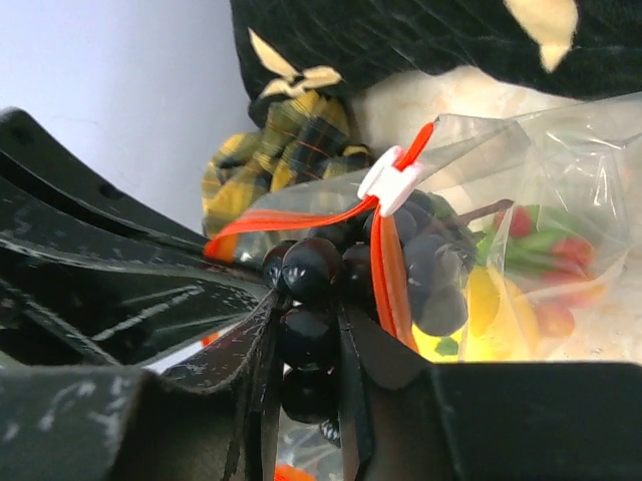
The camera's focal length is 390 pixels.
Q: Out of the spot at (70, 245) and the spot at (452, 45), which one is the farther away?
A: The spot at (452, 45).
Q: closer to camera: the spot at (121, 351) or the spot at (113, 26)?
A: The spot at (121, 351).
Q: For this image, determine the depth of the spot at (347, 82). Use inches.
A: 17.8 inches.
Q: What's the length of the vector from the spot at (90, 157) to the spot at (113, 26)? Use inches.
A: 7.3 inches.
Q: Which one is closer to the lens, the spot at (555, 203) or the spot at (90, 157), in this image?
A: The spot at (555, 203).
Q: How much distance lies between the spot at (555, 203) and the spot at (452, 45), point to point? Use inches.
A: 5.9 inches.
